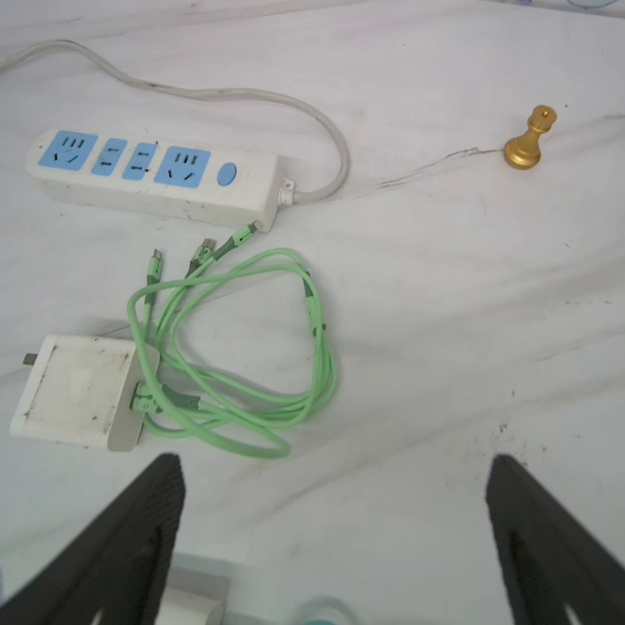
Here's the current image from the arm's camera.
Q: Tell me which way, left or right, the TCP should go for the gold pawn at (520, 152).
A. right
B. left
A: A
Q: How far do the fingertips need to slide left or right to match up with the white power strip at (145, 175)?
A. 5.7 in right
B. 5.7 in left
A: B
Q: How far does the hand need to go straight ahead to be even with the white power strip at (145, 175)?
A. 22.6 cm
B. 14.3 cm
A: A
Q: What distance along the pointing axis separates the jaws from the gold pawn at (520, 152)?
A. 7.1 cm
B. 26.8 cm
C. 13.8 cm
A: B
